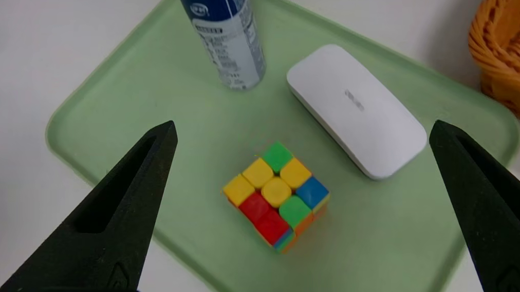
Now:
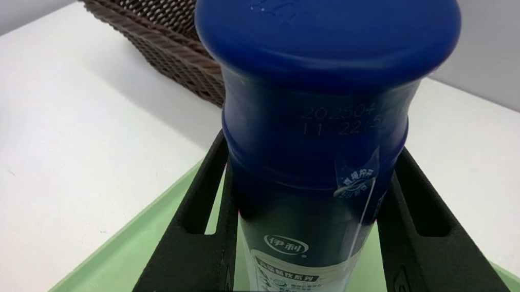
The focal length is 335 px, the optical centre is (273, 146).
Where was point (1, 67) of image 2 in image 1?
out of view
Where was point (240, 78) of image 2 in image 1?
moved
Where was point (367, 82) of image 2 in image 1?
out of view
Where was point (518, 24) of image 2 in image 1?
out of view
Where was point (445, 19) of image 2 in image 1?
out of view
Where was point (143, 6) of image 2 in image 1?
out of view
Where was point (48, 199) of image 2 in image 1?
[64, 34]
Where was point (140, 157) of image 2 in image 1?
out of view
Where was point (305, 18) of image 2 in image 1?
out of view
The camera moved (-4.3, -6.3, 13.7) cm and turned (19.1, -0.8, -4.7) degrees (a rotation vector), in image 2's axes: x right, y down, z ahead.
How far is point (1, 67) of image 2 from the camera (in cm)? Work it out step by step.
Same point in image 1: out of view, so can't triangulate
Estimated depth: about 42.5 cm
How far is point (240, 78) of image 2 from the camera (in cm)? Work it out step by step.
Same point in image 1: it moved, so can't triangulate
Estimated depth: about 7.2 cm
